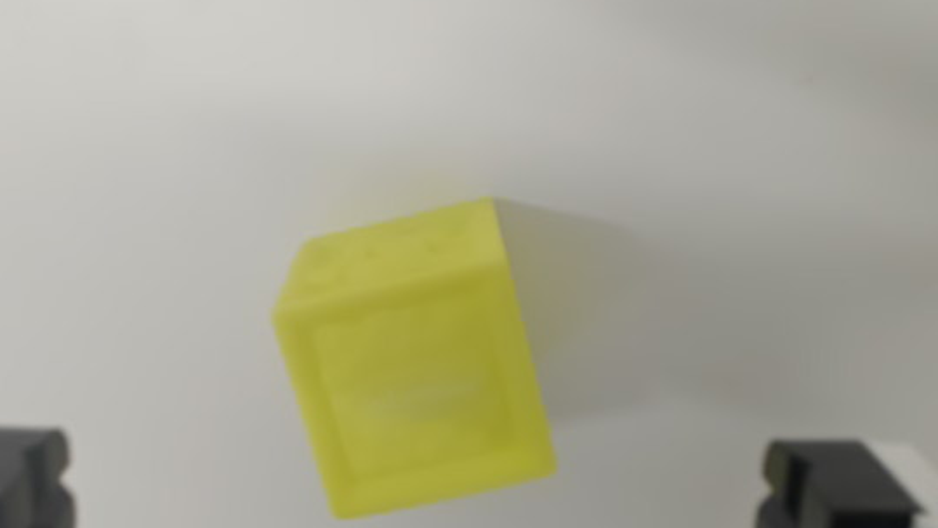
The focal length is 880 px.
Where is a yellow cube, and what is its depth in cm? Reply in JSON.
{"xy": [400, 329], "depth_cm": 19.2}
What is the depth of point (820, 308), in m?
0.242
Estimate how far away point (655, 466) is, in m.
0.255
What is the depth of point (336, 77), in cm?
22.7
